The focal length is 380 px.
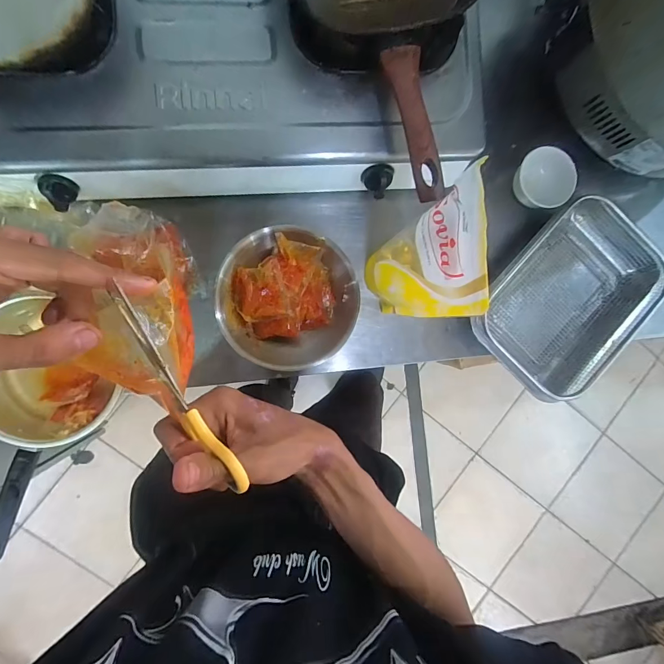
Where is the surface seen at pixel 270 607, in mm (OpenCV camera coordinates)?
(-45, 204, 280)

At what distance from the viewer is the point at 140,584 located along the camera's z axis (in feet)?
0.947

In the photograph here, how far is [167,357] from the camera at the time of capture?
247mm

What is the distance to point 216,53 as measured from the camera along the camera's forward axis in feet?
1.492

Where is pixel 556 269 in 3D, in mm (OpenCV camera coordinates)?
(375, -105, 633)

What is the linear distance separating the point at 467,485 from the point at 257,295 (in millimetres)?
1251

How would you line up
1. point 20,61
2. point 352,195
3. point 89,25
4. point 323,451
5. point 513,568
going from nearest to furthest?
point 323,451 < point 20,61 < point 89,25 < point 352,195 < point 513,568

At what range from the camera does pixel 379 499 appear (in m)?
0.335

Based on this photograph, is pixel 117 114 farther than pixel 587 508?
No

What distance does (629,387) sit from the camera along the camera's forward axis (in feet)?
5.112

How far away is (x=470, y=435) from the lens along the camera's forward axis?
1.394 metres

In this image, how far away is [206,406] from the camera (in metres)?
0.269

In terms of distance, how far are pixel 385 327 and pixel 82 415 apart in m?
0.439

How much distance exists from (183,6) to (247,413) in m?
0.495

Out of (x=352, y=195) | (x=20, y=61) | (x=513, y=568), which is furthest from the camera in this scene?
(x=513, y=568)

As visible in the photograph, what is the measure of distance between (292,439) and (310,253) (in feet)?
1.011

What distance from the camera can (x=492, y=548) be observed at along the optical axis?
4.715ft

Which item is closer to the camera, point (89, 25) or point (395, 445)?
point (89, 25)

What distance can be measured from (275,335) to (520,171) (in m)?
0.458

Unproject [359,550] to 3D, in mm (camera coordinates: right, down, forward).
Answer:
(25, 200, 345)

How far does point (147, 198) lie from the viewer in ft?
1.735

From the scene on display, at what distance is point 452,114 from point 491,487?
4.399 feet

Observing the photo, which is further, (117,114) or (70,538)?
(70,538)
